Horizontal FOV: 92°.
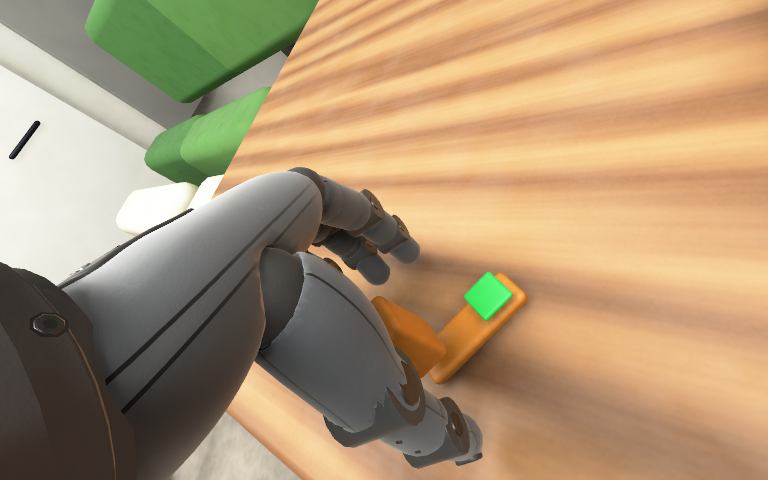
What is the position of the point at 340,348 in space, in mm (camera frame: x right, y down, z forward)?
(-10, 26, 88)

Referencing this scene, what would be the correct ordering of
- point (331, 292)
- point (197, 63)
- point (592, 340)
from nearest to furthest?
point (331, 292), point (592, 340), point (197, 63)

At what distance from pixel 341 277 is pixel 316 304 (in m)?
0.012

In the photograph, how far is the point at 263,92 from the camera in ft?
3.647

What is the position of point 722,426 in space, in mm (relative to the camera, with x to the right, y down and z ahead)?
(109, 60, 119)

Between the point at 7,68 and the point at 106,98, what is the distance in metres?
0.429

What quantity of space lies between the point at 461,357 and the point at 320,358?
10.8 centimetres

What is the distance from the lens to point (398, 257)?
0.202 meters

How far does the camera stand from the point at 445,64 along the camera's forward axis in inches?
12.14

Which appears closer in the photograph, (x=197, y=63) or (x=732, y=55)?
(x=732, y=55)

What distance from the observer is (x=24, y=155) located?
6.437ft

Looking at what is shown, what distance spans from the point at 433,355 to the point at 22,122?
106.87 inches

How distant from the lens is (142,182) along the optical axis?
2.351m

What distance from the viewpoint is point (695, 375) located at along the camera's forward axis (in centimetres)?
12.8

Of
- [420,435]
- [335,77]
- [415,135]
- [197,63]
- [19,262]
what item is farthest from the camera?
[19,262]

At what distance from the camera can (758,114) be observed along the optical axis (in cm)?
15.1

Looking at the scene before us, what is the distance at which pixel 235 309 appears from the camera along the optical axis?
0.230ft

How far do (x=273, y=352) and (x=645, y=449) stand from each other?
13.2 centimetres

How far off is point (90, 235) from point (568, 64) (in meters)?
2.685

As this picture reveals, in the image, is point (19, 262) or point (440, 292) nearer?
point (440, 292)

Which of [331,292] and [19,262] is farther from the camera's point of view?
[19,262]

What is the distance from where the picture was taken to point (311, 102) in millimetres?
452

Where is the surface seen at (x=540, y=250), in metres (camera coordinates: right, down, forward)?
(0.078, 0.005, 0.183)
